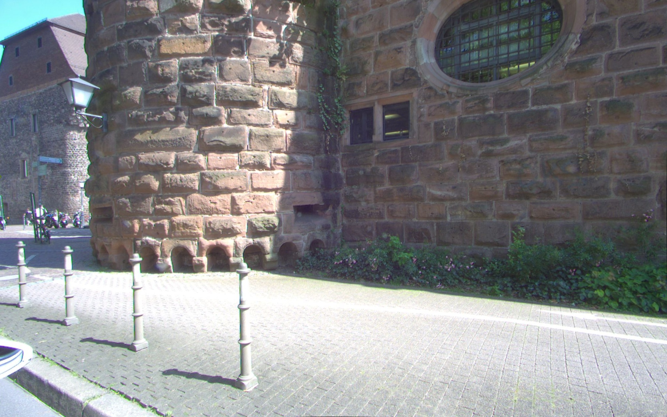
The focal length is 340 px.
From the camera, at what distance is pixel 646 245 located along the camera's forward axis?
533 centimetres

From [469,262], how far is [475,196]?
1337 mm

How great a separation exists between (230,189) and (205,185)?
485 millimetres

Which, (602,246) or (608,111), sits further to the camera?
(608,111)

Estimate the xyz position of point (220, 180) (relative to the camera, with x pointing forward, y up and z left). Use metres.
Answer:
(6.69, 0.64, 2.22)

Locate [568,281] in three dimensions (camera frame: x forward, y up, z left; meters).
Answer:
(5.15, -0.97, -3.55)

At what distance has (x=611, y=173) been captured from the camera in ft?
18.2

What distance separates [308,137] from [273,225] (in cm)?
197

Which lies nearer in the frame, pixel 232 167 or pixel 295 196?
pixel 232 167

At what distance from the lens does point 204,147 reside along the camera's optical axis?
6714 millimetres

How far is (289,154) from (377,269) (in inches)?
119

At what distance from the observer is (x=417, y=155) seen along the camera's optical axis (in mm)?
7152

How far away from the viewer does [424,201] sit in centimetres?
713

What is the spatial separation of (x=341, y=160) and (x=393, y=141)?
130 centimetres

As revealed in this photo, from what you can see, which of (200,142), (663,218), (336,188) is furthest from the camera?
(336,188)

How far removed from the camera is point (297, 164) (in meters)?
7.23

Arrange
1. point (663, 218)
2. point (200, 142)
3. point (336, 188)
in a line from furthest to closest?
point (336, 188) → point (200, 142) → point (663, 218)

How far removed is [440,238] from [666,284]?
11.1 ft

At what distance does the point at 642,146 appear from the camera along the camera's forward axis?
17.6ft

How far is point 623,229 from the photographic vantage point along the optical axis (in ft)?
17.9

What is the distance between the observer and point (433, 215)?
23.1 ft

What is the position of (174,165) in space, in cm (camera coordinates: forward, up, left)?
(673, 93, 315)

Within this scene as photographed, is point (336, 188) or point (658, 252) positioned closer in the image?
point (658, 252)
